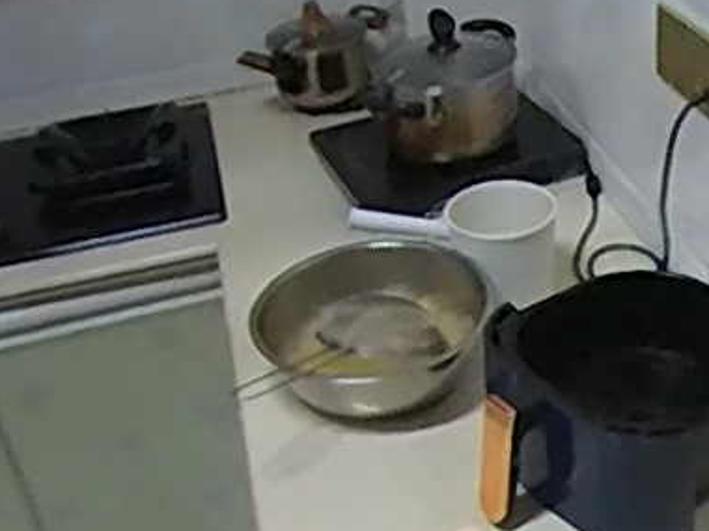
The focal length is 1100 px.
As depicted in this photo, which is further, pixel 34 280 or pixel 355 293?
pixel 34 280

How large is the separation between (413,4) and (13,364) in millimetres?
974

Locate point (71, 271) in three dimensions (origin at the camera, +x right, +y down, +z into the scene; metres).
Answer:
(-0.438, 0.009, 1.744)

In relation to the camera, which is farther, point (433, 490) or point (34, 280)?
point (34, 280)

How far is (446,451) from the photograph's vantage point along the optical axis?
121.8 cm

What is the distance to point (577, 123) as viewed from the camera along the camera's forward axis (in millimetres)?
1840

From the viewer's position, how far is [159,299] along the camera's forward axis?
179.7 cm

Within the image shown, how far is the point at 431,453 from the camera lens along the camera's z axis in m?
1.222

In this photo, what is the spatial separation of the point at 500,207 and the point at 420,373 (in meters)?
0.268

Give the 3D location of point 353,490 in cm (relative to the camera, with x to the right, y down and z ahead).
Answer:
(-0.1, 24.4, 119.1)

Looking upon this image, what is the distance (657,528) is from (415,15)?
1.322m

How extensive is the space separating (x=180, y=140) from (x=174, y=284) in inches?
14.36

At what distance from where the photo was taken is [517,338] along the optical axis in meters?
1.237

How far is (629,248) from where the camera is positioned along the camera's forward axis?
1552mm

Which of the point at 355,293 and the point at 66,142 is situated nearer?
the point at 355,293

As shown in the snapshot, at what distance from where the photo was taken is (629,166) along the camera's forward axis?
168.6 cm

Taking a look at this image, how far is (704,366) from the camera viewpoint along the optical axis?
3.958 feet

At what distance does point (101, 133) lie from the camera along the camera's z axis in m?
1.972

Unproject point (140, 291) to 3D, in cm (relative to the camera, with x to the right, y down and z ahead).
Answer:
(-34.0, 4.2, 178.6)

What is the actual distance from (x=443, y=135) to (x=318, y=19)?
0.515 meters

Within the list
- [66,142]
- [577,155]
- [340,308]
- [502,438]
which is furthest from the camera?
[66,142]

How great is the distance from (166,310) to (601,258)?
706 millimetres

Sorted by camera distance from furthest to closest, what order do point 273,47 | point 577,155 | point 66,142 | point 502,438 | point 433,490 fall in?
point 273,47
point 66,142
point 577,155
point 433,490
point 502,438
